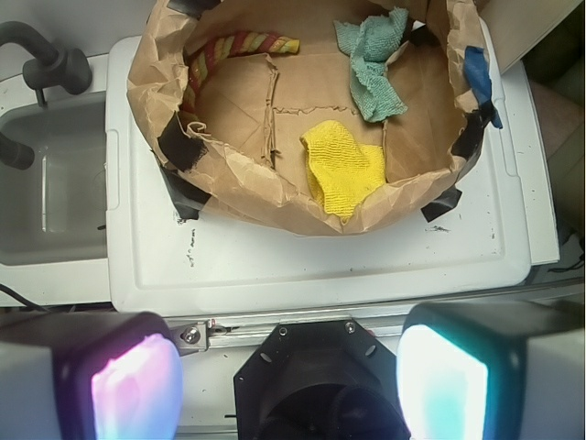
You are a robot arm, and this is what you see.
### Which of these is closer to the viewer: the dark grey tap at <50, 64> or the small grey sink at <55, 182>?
dark grey tap

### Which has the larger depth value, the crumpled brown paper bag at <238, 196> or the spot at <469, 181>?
spot at <469, 181>

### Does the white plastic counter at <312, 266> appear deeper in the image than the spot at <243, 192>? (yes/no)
Yes

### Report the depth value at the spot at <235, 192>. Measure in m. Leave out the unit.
0.175

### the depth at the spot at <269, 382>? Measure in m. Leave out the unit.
0.245

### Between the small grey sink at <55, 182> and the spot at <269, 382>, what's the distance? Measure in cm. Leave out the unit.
35.6

